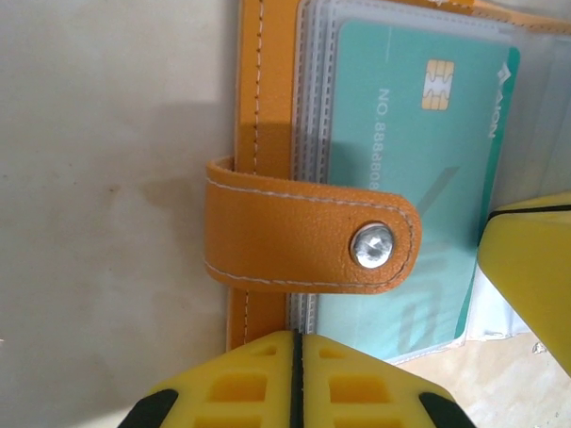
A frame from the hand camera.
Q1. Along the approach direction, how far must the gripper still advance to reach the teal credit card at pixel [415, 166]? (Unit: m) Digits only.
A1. 0.016

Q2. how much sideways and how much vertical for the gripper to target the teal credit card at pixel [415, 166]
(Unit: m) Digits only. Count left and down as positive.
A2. [-0.028, -0.044]

